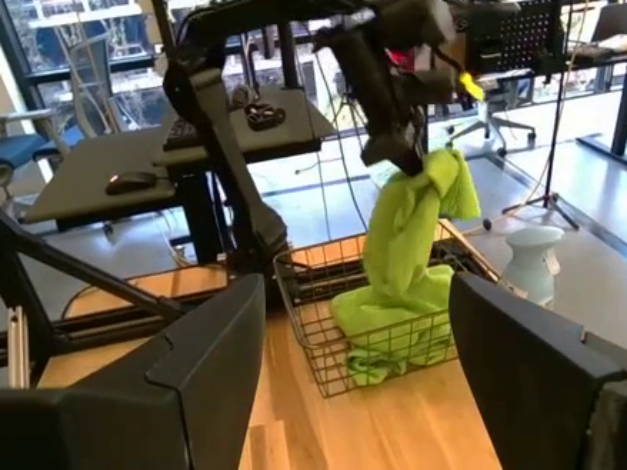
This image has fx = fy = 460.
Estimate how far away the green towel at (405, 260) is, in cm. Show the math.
Physical span ≈ 31.1 cm
Endpoints: (378, 381), (429, 154)
Span in pixels = √((429 - 378)² + (381 - 154)²) = 233 px
Depth = focal length × physical span / span in pixels = 460 × 31.1 / 233 = 61.4 cm
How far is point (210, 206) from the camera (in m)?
1.164
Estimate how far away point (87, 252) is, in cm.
277.2
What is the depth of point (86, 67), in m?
2.854
